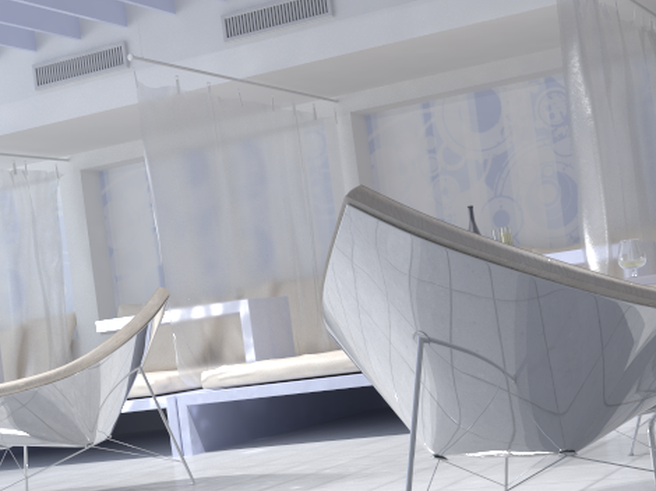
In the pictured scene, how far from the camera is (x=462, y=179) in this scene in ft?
25.5

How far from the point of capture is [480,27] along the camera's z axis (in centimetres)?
653

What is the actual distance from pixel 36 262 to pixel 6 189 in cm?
53

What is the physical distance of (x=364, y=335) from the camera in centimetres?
246

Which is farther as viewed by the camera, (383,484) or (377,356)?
(383,484)

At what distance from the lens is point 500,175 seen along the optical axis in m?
7.64

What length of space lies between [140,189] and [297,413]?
273 centimetres

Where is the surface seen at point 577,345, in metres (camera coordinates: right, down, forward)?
(0.45, 0.18, 2.19)

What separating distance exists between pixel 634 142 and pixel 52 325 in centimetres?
462

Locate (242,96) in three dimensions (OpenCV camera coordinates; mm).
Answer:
(-513, -900, 7672)

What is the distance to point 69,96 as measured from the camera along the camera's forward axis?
777 cm

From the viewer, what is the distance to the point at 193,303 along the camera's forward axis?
6.36 meters

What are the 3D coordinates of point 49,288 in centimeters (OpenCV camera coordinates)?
(-190, 30, 878)

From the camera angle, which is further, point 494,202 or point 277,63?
point 494,202

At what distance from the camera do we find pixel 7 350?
8.27 m

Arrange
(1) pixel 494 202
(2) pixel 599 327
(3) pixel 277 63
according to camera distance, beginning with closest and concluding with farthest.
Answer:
(2) pixel 599 327, (3) pixel 277 63, (1) pixel 494 202

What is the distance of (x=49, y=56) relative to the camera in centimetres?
784

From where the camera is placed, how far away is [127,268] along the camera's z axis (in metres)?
9.08

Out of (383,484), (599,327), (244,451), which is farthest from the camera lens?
(244,451)

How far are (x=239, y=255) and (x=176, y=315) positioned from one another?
26.7 inches

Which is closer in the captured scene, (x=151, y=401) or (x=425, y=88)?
(x=151, y=401)

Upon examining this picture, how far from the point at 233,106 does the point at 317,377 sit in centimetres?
176

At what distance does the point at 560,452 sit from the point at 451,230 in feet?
1.61
